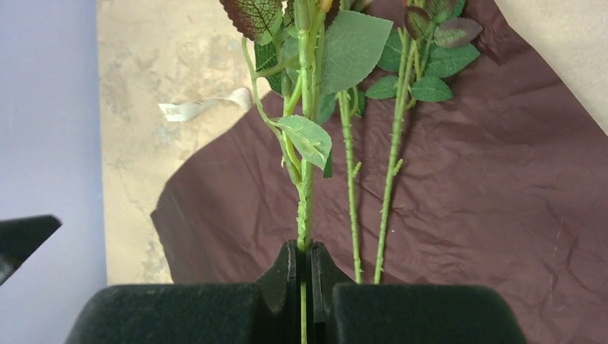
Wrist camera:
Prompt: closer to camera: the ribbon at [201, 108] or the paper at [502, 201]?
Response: That's the paper.

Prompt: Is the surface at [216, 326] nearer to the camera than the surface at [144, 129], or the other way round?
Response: I'd say the surface at [216, 326].

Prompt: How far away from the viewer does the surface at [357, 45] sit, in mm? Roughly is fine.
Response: 128 millimeters.

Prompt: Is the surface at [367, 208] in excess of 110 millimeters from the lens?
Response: Yep

